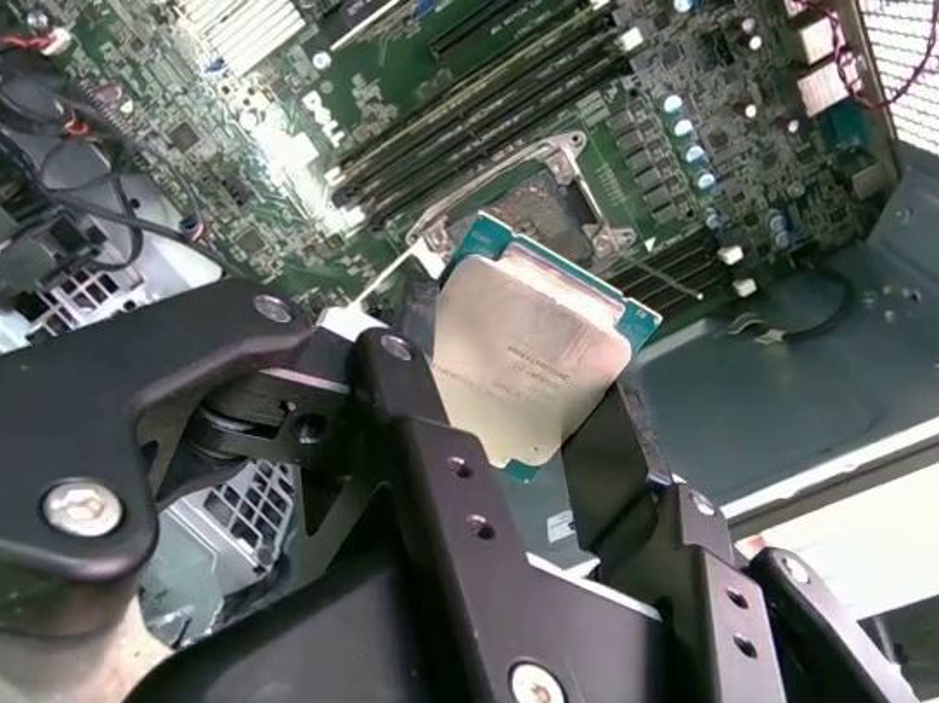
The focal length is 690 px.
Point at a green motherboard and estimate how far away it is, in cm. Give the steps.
Pixel: (343, 134)
Edges: (168, 158), (882, 158)
Size in pixels = 882 - 168 = 714 px
True size: about 34.0 cm
Distance = focal length * true size / size in pixels = 690 * 34.0 / 714 = 32.9 cm
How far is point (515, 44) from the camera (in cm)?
30.4
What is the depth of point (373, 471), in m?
0.09
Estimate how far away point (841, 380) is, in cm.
28.5
